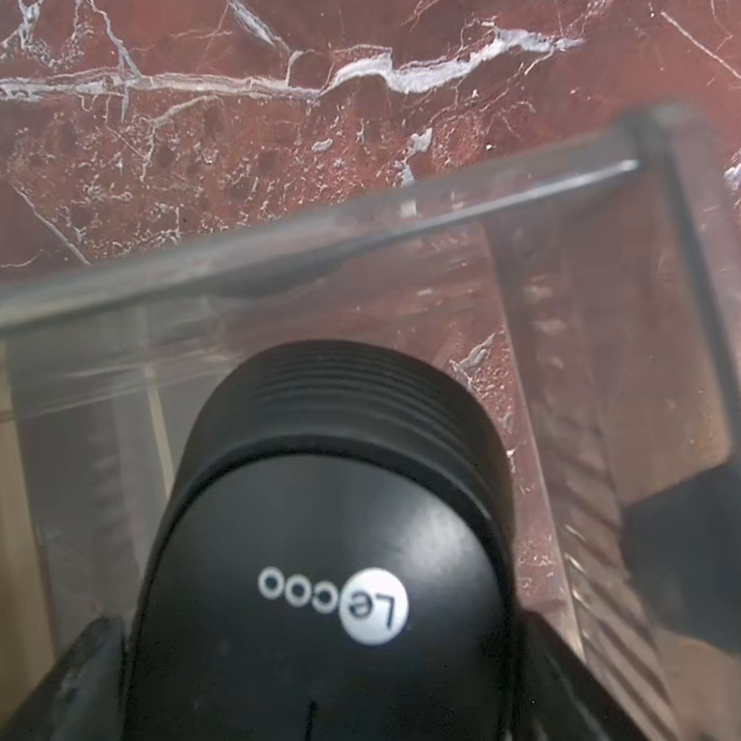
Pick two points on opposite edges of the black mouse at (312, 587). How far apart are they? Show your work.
Physical size ≈ 5.4 cm
Opposite edges: (142, 585), (514, 590)
Size in the image = √((514 - 142)² + (590 - 585)²) = 372 px
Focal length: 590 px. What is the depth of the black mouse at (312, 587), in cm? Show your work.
Distance from the camera = focal length × physical size / size in the image = 590 × 5.4 / 372 = 8.6 cm
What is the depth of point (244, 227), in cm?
28.7
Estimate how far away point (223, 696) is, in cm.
8.5
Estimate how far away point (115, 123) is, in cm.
30.2
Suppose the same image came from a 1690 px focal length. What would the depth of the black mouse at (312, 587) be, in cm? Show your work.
Distance from the camera = focal length × physical size / size in the image = 1690 × 5.4 / 372 = 24.5 cm
